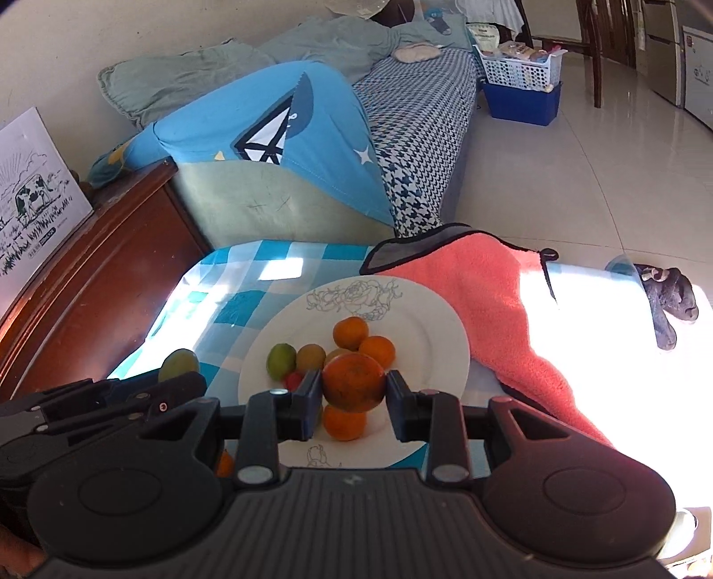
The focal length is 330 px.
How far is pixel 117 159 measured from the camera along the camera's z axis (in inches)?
18.00

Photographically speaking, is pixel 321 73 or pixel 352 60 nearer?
pixel 321 73

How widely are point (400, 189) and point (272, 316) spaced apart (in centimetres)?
25.1

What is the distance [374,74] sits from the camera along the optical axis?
110.6cm

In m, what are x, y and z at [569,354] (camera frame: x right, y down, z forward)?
(0.170, 0.043, 0.216)

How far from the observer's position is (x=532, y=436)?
0.231 feet

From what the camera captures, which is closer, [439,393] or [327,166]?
[439,393]

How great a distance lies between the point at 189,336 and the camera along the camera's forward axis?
387 mm

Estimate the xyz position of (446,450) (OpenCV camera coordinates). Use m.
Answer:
(0.021, 0.033, 0.065)

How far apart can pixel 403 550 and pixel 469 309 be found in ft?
0.831

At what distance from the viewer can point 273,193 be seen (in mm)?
406

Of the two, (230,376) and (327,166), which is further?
(327,166)

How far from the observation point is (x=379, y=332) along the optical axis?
30.3 centimetres

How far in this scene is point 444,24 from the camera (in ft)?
3.974

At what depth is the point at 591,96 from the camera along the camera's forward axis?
1.479m

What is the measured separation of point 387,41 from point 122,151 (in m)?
1.451

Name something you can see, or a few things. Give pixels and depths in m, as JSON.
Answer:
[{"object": "coral towel", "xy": [481, 285], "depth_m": 0.274}, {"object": "blue checked tablecloth", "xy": [232, 312], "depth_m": 0.394}, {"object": "big orange", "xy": [353, 382], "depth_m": 0.132}, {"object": "lime-green fruit", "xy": [281, 360], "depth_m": 0.281}]

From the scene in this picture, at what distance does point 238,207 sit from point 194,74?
0.537 metres
